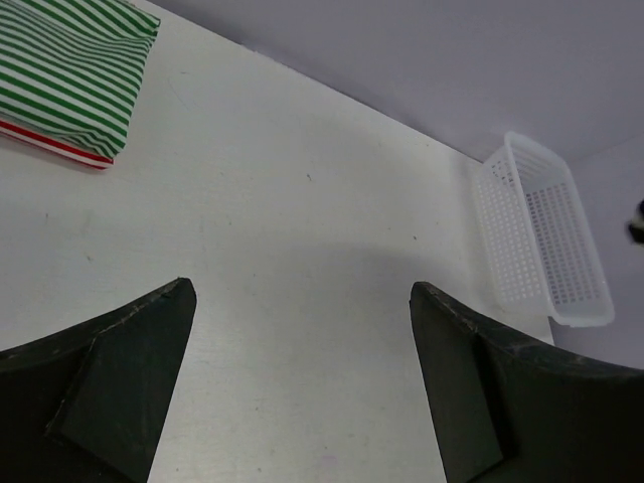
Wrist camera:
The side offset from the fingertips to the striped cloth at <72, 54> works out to 20 cm to the left.
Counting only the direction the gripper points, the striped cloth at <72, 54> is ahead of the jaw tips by 25 cm.
